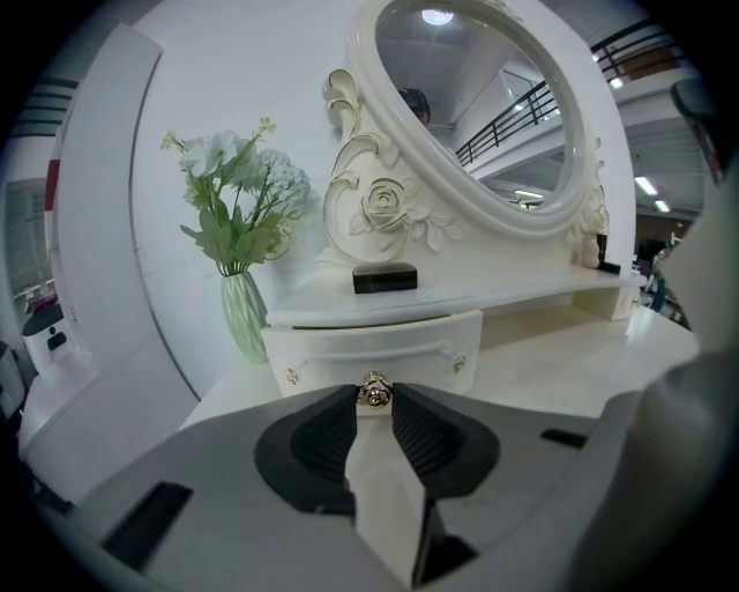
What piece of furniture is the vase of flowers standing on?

A white dressing table.

Next, the distance between the black box located at 385,276 and the surface at 401,420. (Unit: centimetres) No need to be exact. Format: JSON

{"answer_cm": 12}

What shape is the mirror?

Oval.

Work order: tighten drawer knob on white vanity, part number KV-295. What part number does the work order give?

The work order gives part number KV-295.

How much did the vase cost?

Can't tell from the photo.

